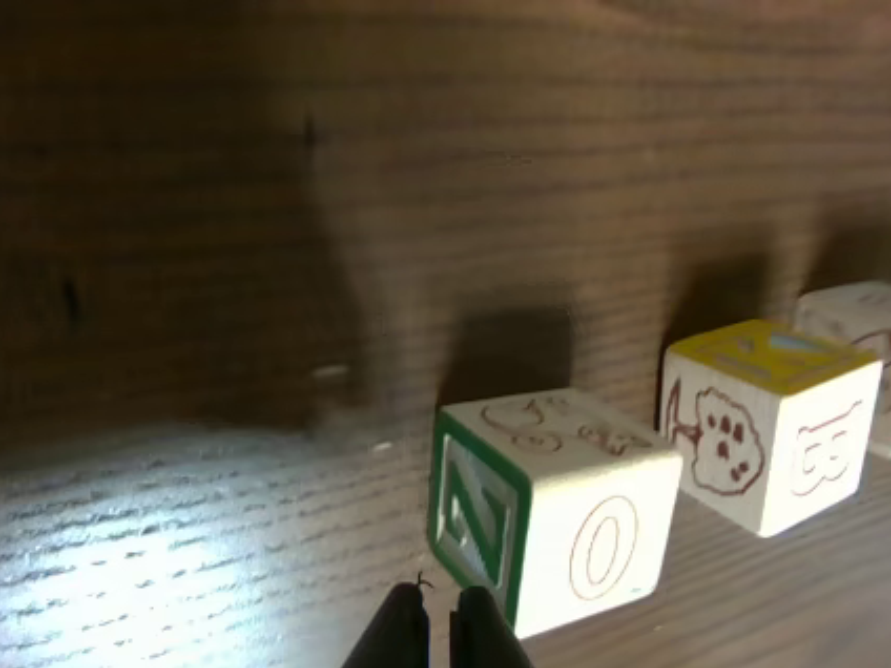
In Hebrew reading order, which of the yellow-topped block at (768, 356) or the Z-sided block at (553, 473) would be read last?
the Z-sided block

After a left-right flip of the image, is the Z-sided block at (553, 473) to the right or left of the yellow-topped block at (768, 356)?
right

